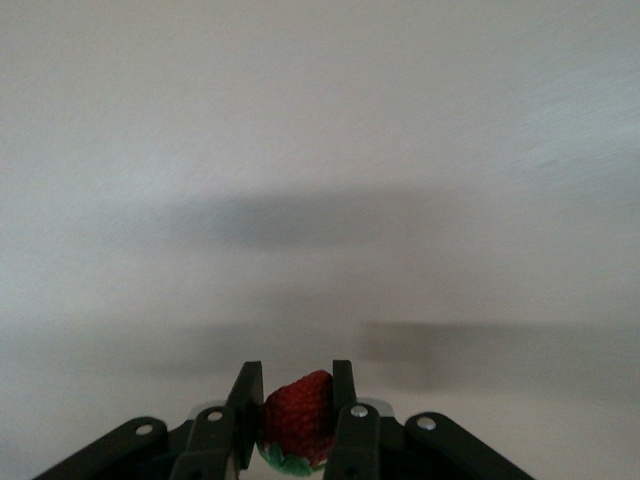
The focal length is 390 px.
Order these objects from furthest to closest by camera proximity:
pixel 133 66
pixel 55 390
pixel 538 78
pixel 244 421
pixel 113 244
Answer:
pixel 55 390 → pixel 113 244 → pixel 133 66 → pixel 538 78 → pixel 244 421

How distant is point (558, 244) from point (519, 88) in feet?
0.233

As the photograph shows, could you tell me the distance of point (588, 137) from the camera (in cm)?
16.2

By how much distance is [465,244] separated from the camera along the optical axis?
183mm

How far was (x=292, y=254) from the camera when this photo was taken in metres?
0.209

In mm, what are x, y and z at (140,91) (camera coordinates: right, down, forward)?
(-104, -85, 218)

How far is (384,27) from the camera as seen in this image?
0.179 metres

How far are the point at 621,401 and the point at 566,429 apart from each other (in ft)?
0.089

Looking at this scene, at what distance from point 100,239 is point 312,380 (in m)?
0.176

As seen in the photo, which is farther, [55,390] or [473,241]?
[55,390]

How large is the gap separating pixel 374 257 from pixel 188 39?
152 mm

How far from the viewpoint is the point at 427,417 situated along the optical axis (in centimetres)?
11.1

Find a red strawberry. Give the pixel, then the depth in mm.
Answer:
(297, 415), 134 mm

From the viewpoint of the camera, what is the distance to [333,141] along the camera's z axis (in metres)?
0.194

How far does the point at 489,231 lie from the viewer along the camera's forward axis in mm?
179

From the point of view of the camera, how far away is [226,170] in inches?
8.30

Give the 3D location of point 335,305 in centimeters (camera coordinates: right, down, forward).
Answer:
(0.7, 3.4, 20.7)

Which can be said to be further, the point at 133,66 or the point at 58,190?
the point at 58,190
